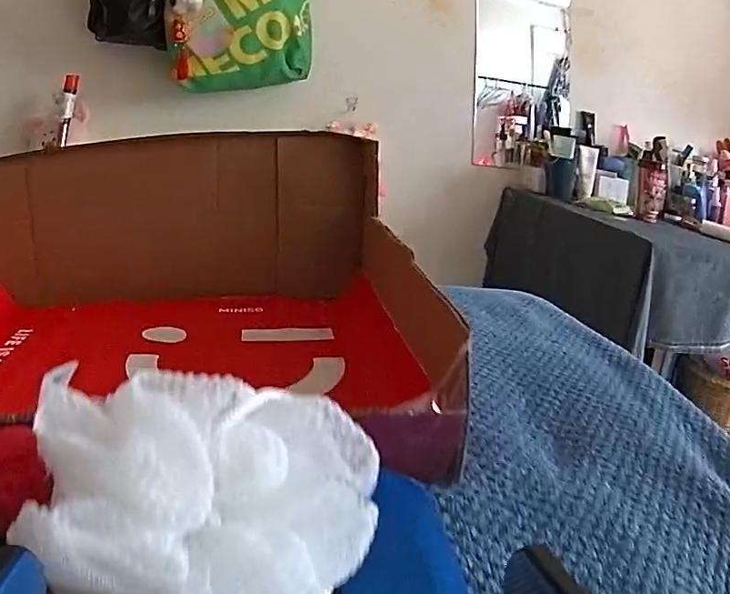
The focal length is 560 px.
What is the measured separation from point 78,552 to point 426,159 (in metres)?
1.453

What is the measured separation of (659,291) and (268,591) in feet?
3.223

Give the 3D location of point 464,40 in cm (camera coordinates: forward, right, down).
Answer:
(139.0, 28.7, -69.9)

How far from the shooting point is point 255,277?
1.496 ft

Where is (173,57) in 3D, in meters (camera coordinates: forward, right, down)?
(1.150, -0.412, -0.567)

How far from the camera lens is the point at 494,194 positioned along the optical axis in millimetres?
1529

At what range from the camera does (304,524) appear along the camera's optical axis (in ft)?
0.405

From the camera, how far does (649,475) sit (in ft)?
0.819

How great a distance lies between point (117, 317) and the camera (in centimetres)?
40.5

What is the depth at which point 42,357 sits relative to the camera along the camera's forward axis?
0.326m

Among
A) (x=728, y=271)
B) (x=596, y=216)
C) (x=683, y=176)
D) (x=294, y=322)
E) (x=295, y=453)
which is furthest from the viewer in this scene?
(x=683, y=176)

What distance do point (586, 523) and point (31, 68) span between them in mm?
1544

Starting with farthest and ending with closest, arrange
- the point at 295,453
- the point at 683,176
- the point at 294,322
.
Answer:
1. the point at 683,176
2. the point at 294,322
3. the point at 295,453

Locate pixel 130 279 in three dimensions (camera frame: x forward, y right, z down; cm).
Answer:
(43.9, -19.5, -1.9)

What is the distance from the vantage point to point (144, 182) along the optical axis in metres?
0.420

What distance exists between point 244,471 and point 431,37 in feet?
4.812

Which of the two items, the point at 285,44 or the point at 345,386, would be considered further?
the point at 285,44

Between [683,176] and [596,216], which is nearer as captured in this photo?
[596,216]

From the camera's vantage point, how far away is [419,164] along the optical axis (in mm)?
1468

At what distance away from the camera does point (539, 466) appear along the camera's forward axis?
0.256 meters

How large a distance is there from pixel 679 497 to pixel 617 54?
64.01 inches

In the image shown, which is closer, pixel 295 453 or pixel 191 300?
pixel 295 453

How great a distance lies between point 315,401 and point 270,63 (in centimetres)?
121.7
